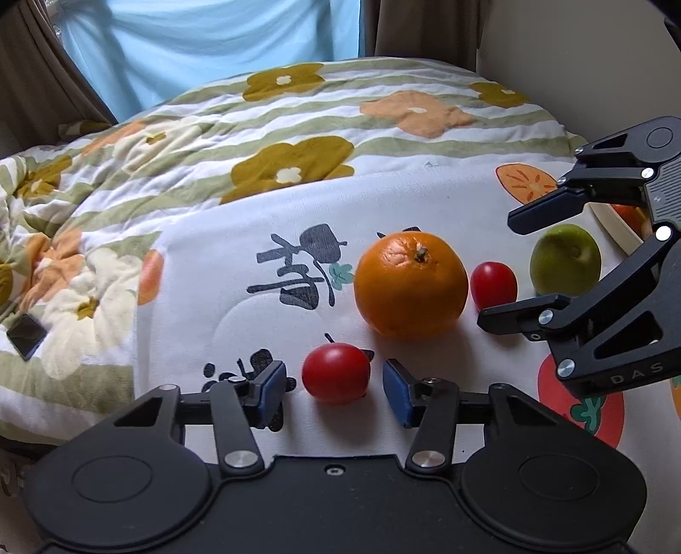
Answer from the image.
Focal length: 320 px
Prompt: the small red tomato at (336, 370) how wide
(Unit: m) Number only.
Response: 0.033

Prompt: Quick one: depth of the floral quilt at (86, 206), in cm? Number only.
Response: 60.1

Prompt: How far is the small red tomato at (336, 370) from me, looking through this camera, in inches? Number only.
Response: 5.7

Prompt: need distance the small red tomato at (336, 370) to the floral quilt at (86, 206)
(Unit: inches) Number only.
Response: 32.5

